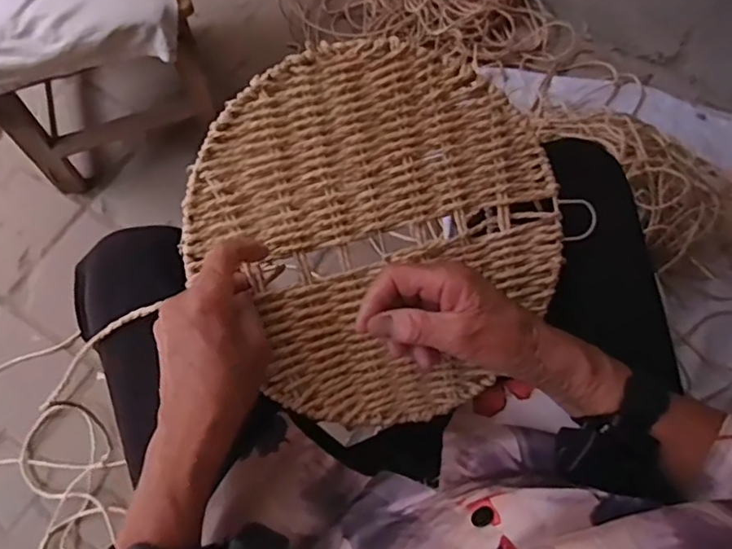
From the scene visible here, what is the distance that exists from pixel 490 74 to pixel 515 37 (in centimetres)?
14.0

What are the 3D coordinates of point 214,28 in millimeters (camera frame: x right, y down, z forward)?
(-302, -491, 1158)

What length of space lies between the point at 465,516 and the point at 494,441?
105mm

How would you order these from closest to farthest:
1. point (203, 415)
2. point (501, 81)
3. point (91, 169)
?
point (203, 415) < point (91, 169) < point (501, 81)

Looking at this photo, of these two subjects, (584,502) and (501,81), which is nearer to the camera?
(584,502)

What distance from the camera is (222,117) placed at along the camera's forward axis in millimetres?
424

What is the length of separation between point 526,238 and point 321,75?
199 mm

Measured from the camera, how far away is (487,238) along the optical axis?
0.449m

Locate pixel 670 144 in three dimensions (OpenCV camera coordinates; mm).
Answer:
(535, -228, 1017)

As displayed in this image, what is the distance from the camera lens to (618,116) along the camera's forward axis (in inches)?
40.53

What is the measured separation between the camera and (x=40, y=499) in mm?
852

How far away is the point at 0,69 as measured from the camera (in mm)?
761

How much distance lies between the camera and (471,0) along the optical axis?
1205 millimetres

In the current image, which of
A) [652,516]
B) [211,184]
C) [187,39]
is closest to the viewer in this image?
[652,516]

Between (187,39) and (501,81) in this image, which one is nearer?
(187,39)

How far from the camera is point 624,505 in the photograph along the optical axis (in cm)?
31.9

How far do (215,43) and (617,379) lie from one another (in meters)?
1.008

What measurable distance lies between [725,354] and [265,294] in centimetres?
88.6

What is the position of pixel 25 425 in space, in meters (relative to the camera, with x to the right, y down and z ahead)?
(-0.516, 0.229, 0.884)

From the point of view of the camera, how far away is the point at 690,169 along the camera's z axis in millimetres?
992

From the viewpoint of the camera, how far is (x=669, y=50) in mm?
1171

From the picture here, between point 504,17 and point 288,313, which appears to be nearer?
point 288,313

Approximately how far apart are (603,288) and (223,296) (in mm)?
369
